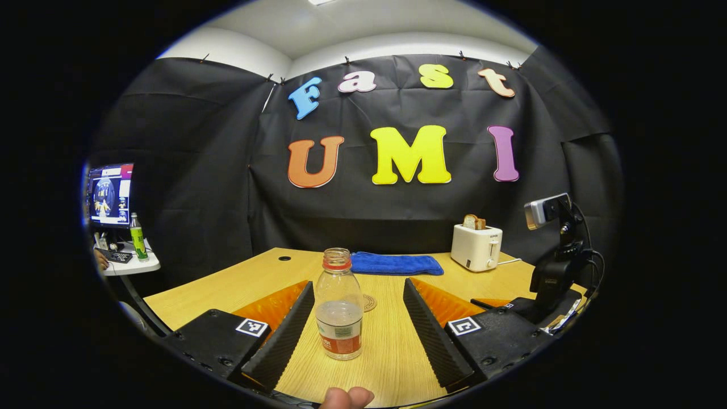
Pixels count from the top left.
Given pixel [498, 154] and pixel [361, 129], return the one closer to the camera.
pixel [498, 154]
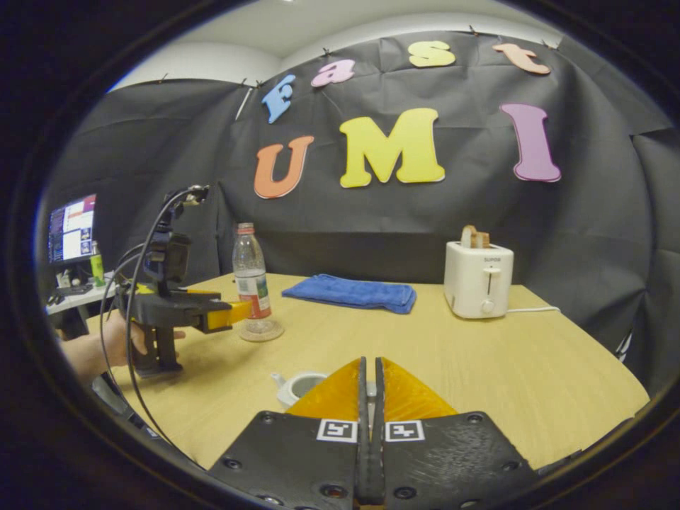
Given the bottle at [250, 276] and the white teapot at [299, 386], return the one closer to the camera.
white teapot
